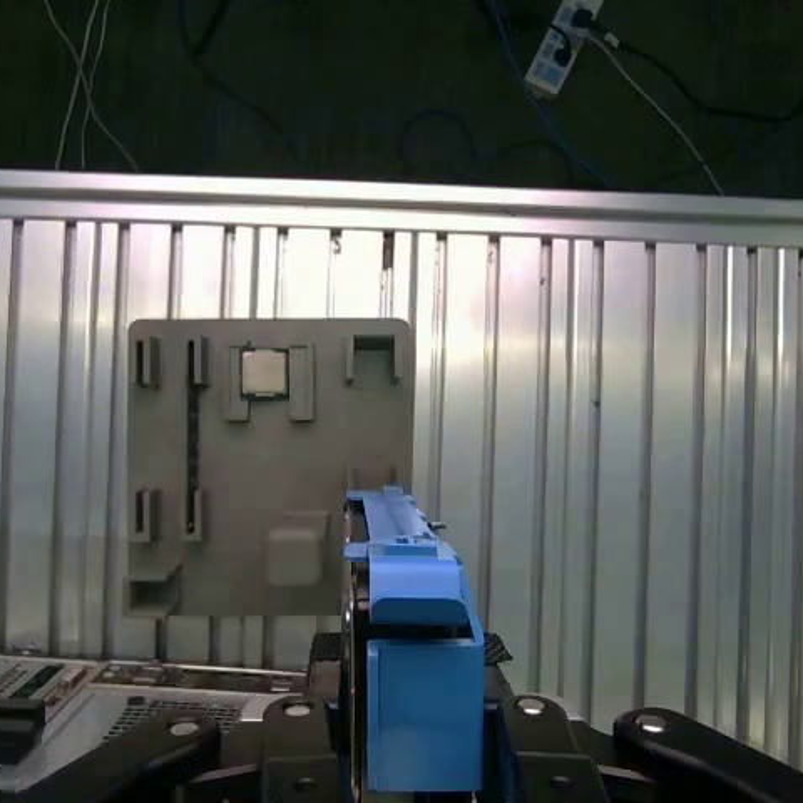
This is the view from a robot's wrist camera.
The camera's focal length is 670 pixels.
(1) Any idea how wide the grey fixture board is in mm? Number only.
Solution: 207
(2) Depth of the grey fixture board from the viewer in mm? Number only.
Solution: 488
